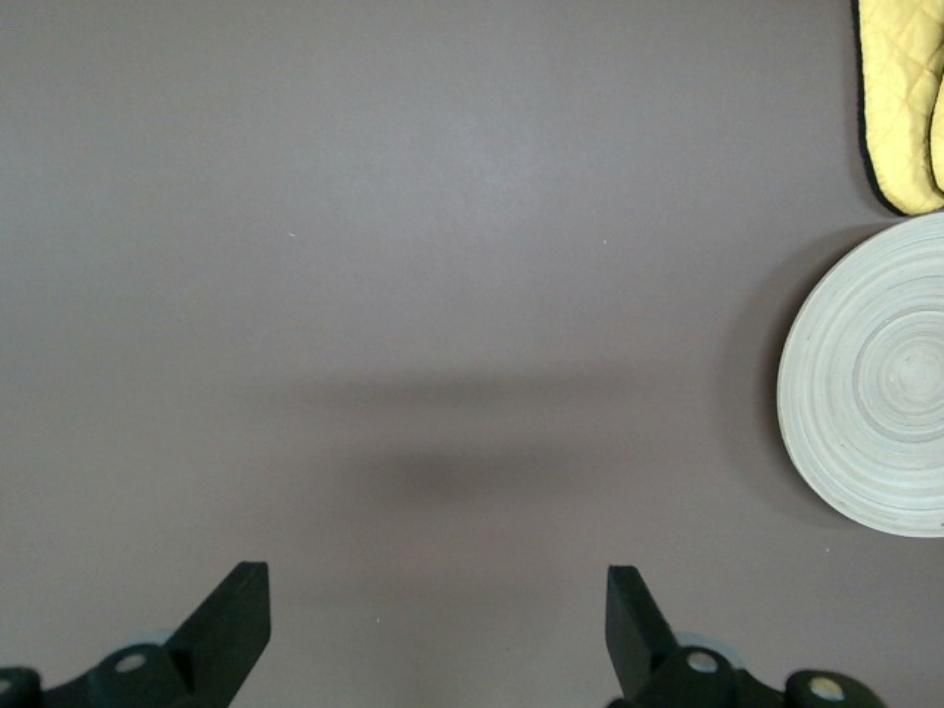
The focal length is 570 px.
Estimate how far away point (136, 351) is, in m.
0.53
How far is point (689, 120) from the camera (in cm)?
50.0
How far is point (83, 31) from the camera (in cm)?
48.2
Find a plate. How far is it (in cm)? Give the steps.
Pixel: (860, 382)
Endpoints: (860, 245), (860, 522)
Size in the image = 522 - 245 = 277 px
Real size ~ 25.8 cm
Depth = focal length * real size / size in the image = 570 * 25.8 / 277 = 53.1 cm
